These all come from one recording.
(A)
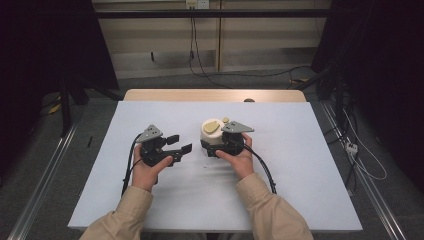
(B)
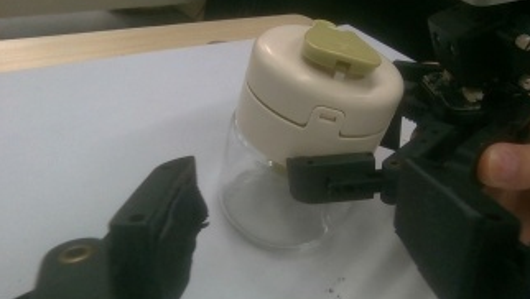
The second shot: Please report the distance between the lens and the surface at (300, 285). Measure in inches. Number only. 8.2
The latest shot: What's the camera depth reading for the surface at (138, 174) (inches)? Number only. 9.6
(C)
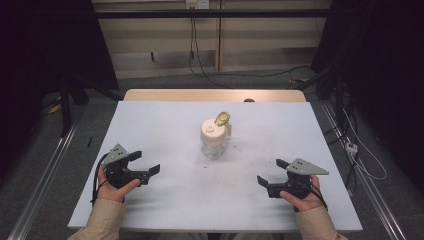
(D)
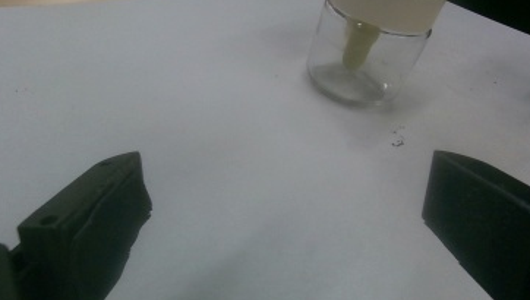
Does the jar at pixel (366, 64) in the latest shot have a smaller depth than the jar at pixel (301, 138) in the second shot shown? no
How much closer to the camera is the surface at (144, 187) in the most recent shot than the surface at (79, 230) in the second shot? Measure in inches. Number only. 4.5
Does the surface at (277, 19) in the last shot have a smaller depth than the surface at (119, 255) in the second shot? no
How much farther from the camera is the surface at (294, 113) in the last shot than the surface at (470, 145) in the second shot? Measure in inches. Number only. 4.0
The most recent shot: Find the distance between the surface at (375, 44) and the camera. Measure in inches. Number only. 9.1
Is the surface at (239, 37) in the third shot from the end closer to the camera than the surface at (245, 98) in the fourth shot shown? no
